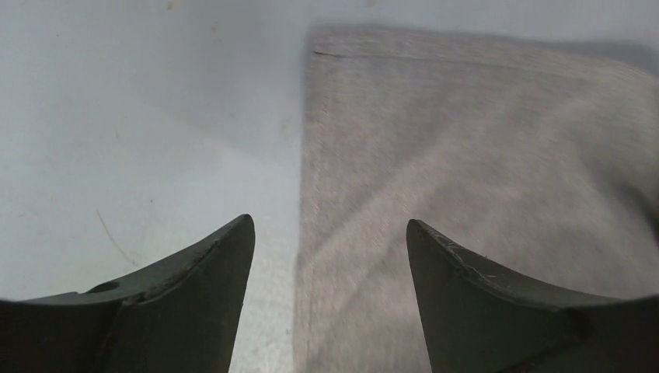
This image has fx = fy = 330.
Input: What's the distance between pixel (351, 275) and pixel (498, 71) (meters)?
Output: 0.136
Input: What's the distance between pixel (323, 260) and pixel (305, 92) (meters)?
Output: 0.096
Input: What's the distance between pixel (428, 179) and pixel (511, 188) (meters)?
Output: 0.050
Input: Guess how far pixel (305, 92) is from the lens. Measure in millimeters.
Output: 159
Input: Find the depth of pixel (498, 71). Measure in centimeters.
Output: 16.3
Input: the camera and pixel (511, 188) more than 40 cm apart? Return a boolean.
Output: false
